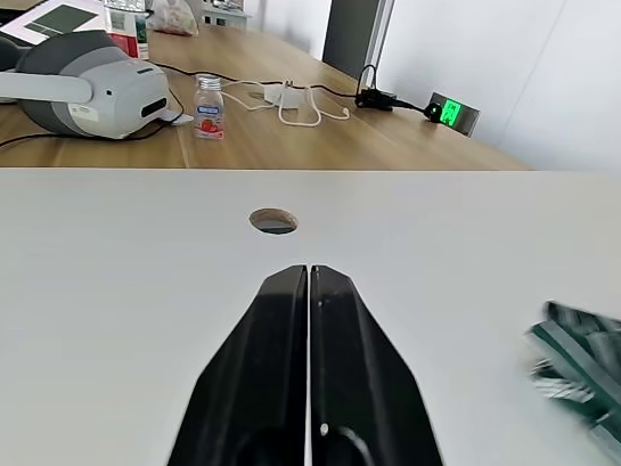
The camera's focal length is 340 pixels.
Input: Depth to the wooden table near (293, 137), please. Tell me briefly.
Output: That's 57.7 centimetres.
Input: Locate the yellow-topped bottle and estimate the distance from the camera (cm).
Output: I can't answer that: there isn't a yellow-topped bottle in the photo.
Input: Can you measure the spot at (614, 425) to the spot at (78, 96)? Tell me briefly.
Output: They're about 53.1 centimetres apart.
